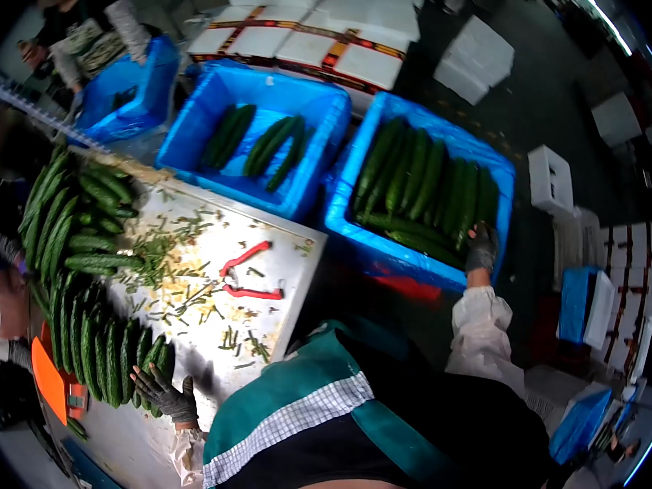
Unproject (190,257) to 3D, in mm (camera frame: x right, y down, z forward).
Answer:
(-282, 27, 467)

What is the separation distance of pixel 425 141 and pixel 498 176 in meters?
0.241

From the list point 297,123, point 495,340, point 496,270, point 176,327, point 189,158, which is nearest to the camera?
point 495,340

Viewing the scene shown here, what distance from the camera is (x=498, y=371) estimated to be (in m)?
0.244

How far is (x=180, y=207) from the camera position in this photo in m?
0.475

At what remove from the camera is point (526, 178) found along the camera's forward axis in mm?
1337

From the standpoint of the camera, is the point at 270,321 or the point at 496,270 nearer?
the point at 270,321

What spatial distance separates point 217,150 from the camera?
0.715 meters

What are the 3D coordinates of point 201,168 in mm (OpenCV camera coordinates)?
(-398, -245, 707)

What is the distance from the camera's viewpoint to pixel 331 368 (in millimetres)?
239

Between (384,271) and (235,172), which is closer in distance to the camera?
(384,271)

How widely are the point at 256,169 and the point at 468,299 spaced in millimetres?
656

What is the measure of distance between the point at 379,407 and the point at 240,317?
35.4cm

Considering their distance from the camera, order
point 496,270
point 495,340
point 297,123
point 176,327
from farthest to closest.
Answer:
1. point 297,123
2. point 496,270
3. point 176,327
4. point 495,340

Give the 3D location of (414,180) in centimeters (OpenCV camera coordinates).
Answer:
(21.2, -15.3, 56.1)

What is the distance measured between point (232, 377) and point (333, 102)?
685mm

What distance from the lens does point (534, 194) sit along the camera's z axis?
128.3cm

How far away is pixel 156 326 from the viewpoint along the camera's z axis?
458 mm

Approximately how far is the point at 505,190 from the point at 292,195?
0.561 m

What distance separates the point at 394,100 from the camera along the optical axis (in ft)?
1.759

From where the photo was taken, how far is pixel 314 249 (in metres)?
0.461

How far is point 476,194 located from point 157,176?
0.778m
